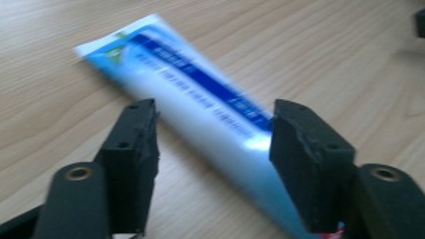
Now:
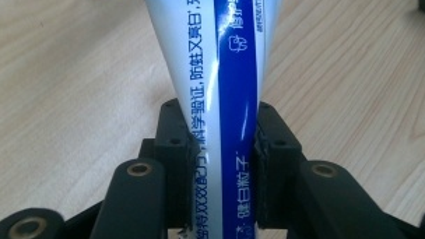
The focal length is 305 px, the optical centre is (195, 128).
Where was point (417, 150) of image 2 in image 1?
[413, 127]
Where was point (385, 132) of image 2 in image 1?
[380, 107]
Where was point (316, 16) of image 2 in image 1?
[314, 18]
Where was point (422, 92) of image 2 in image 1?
[413, 84]
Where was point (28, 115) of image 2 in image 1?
[56, 42]
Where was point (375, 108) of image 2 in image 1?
[370, 88]
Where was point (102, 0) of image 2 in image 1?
out of view
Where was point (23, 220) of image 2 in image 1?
on the gripper
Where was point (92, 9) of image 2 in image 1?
out of view
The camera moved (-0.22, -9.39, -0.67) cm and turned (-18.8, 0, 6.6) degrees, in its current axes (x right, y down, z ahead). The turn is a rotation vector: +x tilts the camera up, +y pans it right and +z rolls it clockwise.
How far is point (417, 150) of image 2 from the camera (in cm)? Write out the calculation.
Same point in image 1: (413, 127)
Lens distortion: small
Corrected for the turn = (413, 127) rotated by (18.8, 0, -6.6) degrees = (421, -5)
Parallax in y = -5 − 150 = -155 px
Pixels from centre = -5 − 128 = -133 px
Depth = (focal length × move down − pixels from centre × move ahead) / parallax = (305 × (-9.39) − (-133) × (-0.67)) / (-155) = (-2863.95 − 89.11) / (-155) = -2953.06 / (-155) = 19.1 cm
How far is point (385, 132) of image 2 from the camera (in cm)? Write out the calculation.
Same point in image 1: (380, 107)
Lens distortion: small
Corrected for the turn = (380, 107) rotated by (18.8, 0, -6.6) degrees = (387, -24)
Parallax in y = -24 − 132 = -156 px
Pixels from centre = -24 − 128 = -152 px
Depth = (focal length × move down − pixels from centre × move ahead) / parallax = (305 × (-9.39) − (-152) × (-0.67)) / (-156) = (-2863.95 − 101.84) / (-156) = -2965.79 / (-156) = 19.0 cm
